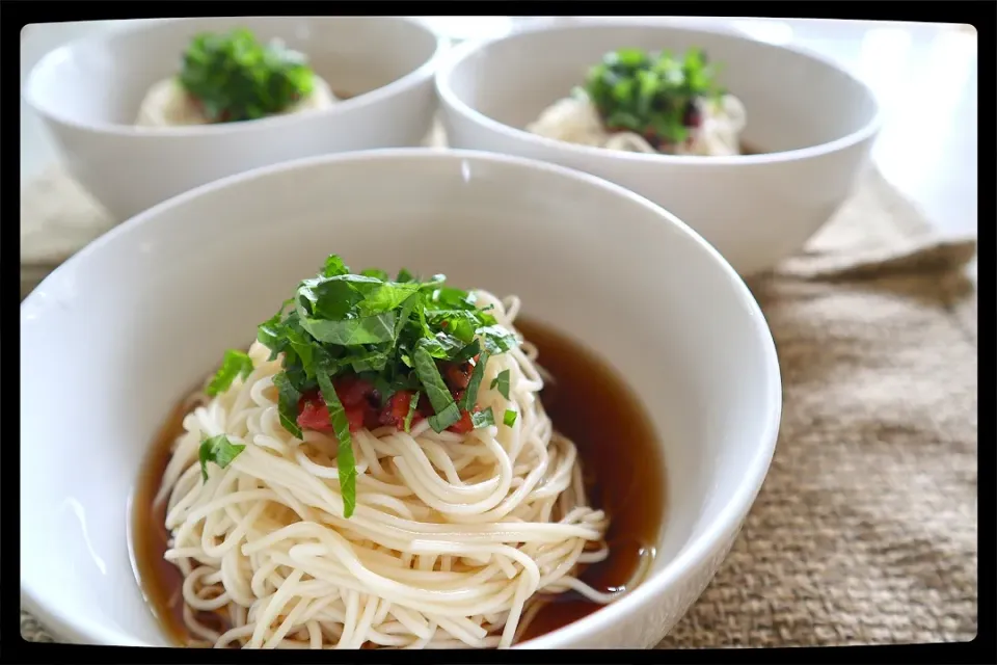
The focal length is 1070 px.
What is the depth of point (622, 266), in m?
0.250
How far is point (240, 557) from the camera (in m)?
0.217
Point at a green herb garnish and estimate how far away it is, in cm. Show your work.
Position in the image: (378, 348)
Edge pixels: (226, 356), (517, 340)
Size in pixels = √((517 - 226)² + (356 - 340)²) = 291 px
Real size ≈ 5.9 cm
Depth = focal length · real size / size in pixels = 1070 · 5.9 / 291 = 21.7 cm
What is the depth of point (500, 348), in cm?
22.8
